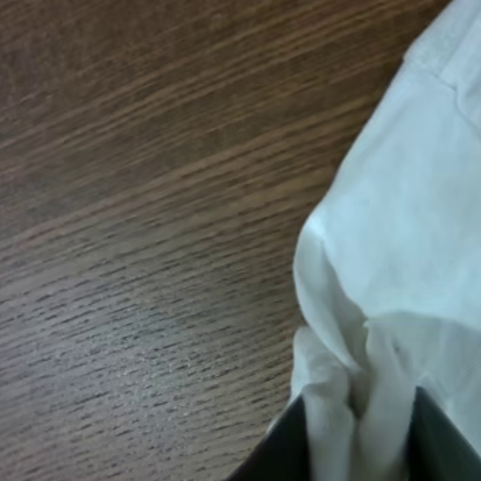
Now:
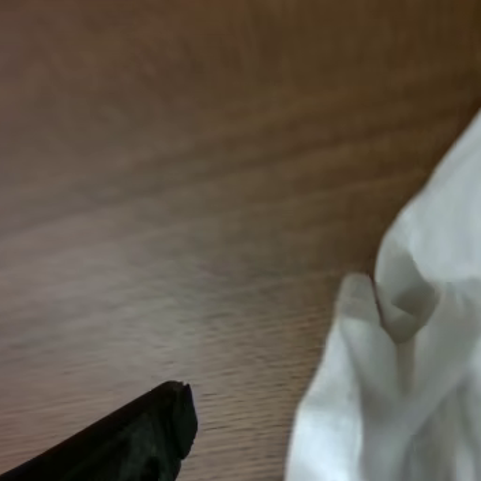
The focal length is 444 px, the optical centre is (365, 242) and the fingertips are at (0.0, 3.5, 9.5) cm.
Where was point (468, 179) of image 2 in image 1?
[386, 171]
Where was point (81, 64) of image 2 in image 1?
out of view
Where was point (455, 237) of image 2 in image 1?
[378, 253]
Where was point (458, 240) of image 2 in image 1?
[380, 255]
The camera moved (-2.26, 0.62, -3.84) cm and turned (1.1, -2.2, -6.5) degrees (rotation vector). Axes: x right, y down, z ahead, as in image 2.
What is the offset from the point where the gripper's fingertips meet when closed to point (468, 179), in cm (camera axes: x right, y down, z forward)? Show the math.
Match in image 1: (386, 171)
Lens distortion: small
Without the rotation = (386, 171) rotated by (-1.1, 2.2, 6.5) degrees = (410, 183)
Disparity in x = 410 - 468 = -58 px
Pixels from centre = 410 - 365 = 45 px
Depth = (focal length × move right - pixels from centre × move ahead) / disparity = (444 × (-2.26) - 45 × (-3.84)) / (-58) = (-1003.44 - (-172.8)) / (-58) = -830.64 / (-58) = 14.3 cm
Right of the camera = (x - centre x) × depth / focal length = (468 - 365) × 14.3 / 444 = 3.3 cm
Down from the camera = (y - centre y) × depth / focal length = (179 - 242) × 14.3 / 444 = -2.0 cm
From the fingertips = (right, down, depth) - fingertips = (3.3, -2.0, 14.3) - (0.0, 3.5, 9.5) = (3.3, -5.5, 4.8) cm
Between the fingers? no
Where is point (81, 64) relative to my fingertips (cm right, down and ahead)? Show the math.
Match in image 1: out of view, so can't triangulate
Depth ≈ 17.3 cm
Right of the camera = (x - centre x) × depth / focal length = (81 - 365) × 17.3 / 444 = -11.1 cm
Down from the camera = (y - centre y) × depth / focal length = (64 - 242) × 17.3 / 444 = -6.9 cm
From the fingertips = (right, down, depth) - fingertips = (-11.1, -6.9, 17.3) - (0.0, 3.5, 9.5) = (-11.1, -10.4, 7.8) cm
Between the fingers? no
